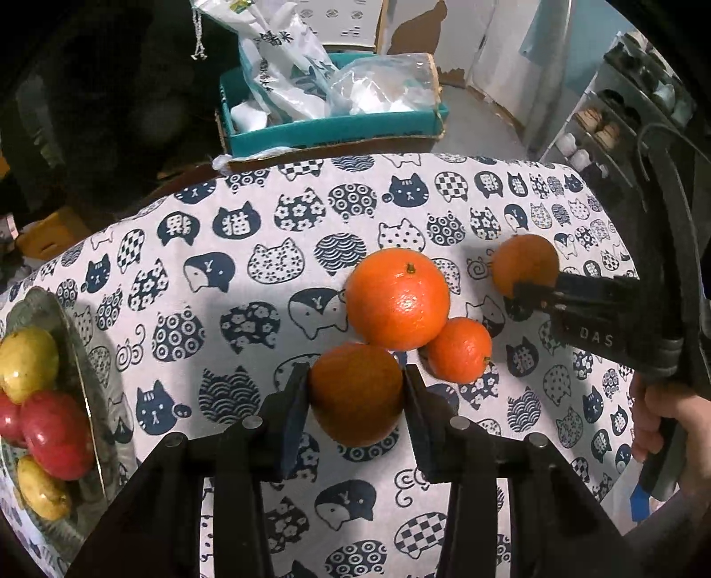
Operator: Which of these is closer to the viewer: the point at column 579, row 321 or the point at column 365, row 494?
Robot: The point at column 579, row 321.
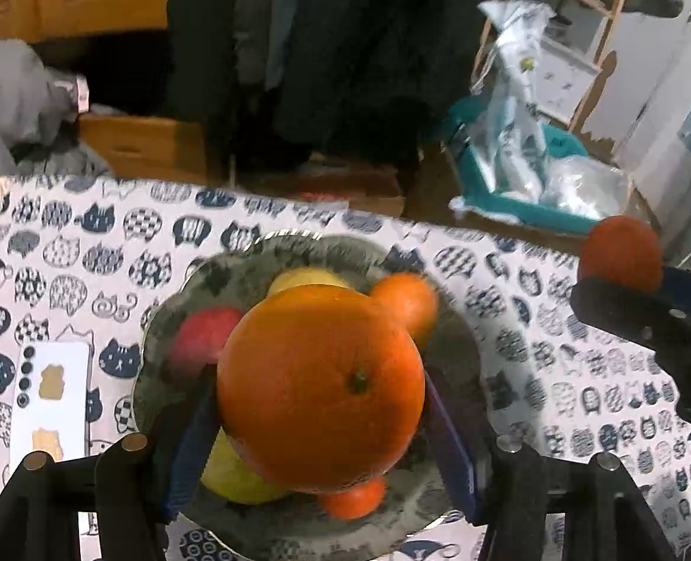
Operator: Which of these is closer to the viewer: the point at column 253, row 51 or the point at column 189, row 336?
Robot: The point at column 189, row 336.
